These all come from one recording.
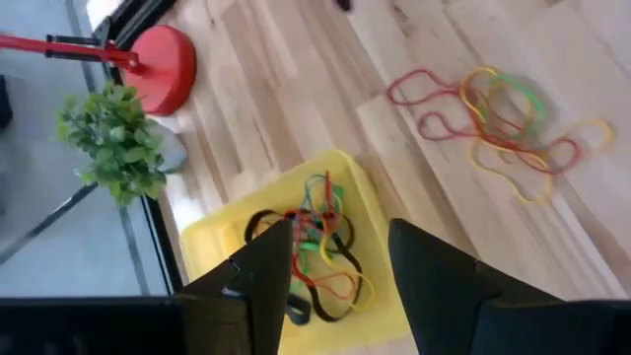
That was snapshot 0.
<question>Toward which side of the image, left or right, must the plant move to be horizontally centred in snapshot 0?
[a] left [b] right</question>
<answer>b</answer>
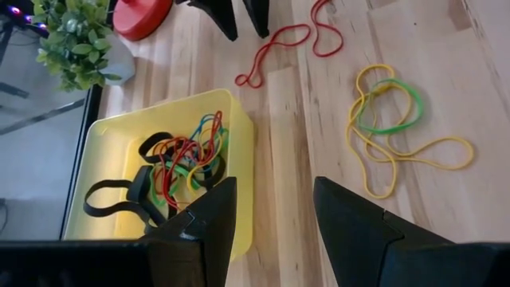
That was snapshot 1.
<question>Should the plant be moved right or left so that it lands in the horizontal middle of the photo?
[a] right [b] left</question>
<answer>a</answer>
